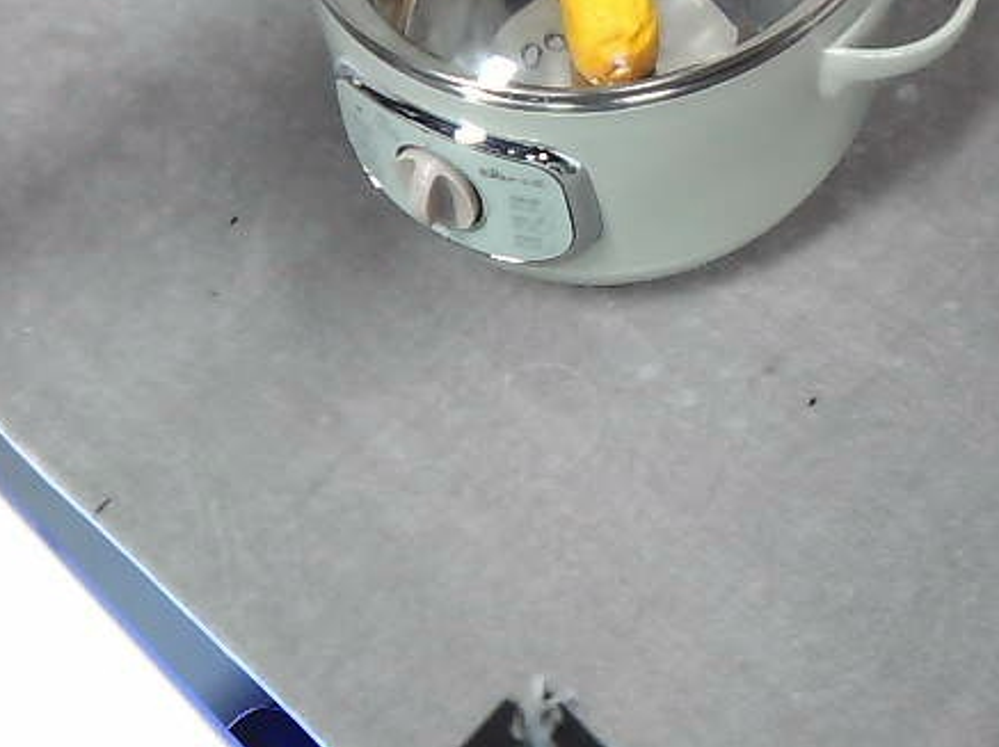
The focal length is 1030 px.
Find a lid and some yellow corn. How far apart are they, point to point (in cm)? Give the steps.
Lid: pixel (531, 42), depth ≈ 51.0 cm
Yellow corn: pixel (611, 26), depth ≈ 42.7 cm
Offset in the image plane ≈ 4.7 cm
Depth offset = 51.0 - 42.7 = 8.3 cm
Total distance = √(offset in the image plane² + depth offset²) = √(4.7² + 8.3²) = 9.5 cm
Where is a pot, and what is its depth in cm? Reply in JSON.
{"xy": [572, 183], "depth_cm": 39.0}
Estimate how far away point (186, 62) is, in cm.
55.3
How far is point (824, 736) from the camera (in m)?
0.413
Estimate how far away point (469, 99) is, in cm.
36.9
